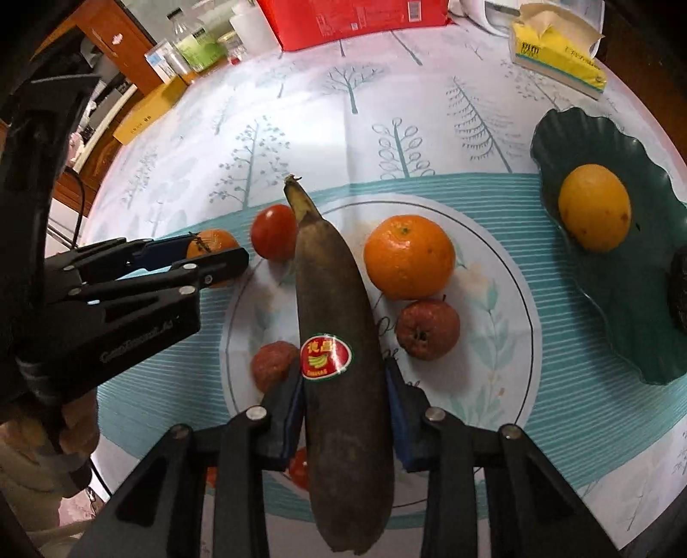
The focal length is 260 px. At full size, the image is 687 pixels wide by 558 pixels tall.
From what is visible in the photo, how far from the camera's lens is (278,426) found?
0.241ft

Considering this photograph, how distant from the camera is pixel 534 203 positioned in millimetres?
140

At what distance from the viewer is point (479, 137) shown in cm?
16.2

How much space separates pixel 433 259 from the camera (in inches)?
4.57

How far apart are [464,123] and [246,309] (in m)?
0.226

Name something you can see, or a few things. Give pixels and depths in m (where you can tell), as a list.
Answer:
- tomato [273, 231]: 0.150 m
- reddish fruit [272, 365]: 0.127 m
- yellow-orange fruit [594, 207]
- mandarin [211, 243]: 0.146 m
- red apple [427, 328]: 0.113 m
- dark green leaf-shaped plate [618, 343]

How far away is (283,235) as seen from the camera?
15.2cm

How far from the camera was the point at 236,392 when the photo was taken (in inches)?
6.09

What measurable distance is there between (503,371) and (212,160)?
0.311 meters

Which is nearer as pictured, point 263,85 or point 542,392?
point 542,392

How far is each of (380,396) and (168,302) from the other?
0.277ft

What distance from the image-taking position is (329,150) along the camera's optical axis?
0.618 feet

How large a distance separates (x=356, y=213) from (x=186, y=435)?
6.04 inches

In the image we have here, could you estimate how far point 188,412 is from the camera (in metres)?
0.159

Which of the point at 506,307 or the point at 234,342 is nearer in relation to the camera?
the point at 506,307

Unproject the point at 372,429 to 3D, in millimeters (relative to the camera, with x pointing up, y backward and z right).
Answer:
(-47, -83, 10)

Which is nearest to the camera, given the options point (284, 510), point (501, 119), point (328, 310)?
point (328, 310)

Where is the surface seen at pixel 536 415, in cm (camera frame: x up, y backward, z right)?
(-6.9, -10.9, 11.0)
